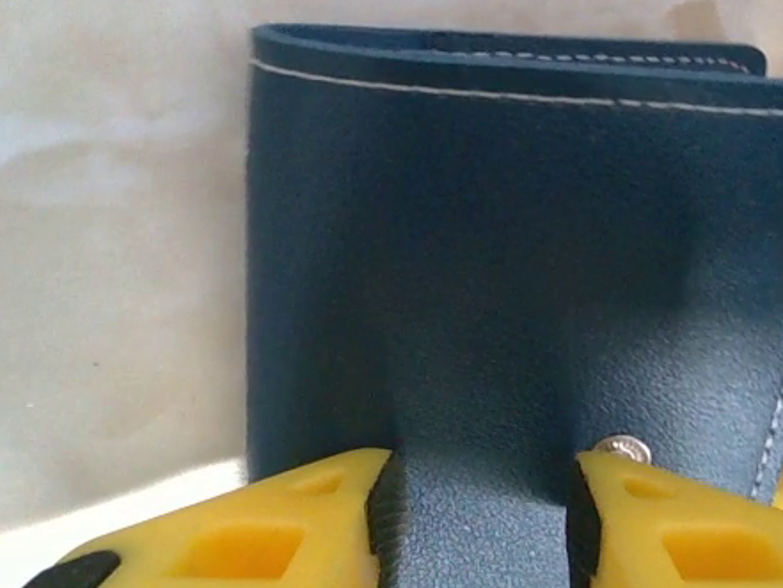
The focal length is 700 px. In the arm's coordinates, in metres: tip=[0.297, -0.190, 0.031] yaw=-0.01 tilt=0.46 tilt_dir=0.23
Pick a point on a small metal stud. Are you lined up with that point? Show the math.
Small metal stud: at (629, 448)
Going straight down, the gripper lands at: (482, 483)
Gap right in the picture ≈ 0.017 m
Gap up in the picture ≈ 0.005 m
Picture right, in the arm's axes = (cos(yaw), sin(yaw)) = (cos(-0.01), sin(-0.01)) = (1.000, -0.010)
Picture up, in the arm's axes = (-sin(yaw), cos(yaw)) = (0.010, 1.000)
Move = gap right * picture right + gap up * picture up = 0.017 * (1.000, -0.010) + 0.005 * (0.010, 1.000) = (0.017, 0.005) m
New position = tip + move = (0.297, -0.190) + (0.017, 0.005) = (0.314, -0.185) m
Length of the move = sqrt(0.017^2 + 0.005^2) = 0.018 m
Lined up (within 0.02 m)? 0.018 < 0.02, so yes
